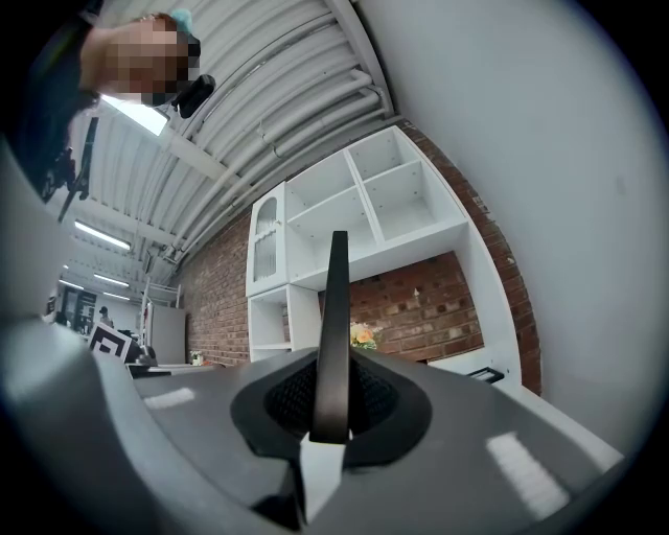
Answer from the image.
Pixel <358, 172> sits 24.9 inches from the camera.
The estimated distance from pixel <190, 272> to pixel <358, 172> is 117.9 inches.
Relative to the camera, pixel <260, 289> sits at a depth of 27.2 inches.
